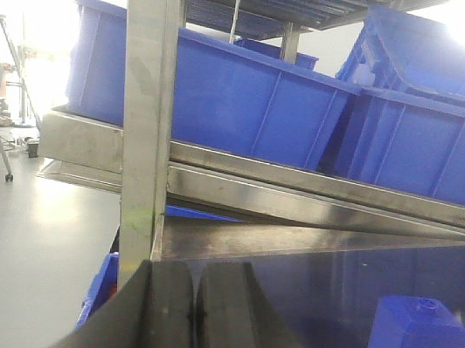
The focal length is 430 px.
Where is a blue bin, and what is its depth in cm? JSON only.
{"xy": [407, 143], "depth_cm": 67.9}
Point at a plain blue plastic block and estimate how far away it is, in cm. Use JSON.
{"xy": [419, 346], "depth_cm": 27.6}
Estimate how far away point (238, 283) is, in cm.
10.1
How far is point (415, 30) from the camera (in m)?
0.902
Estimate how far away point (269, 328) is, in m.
0.086
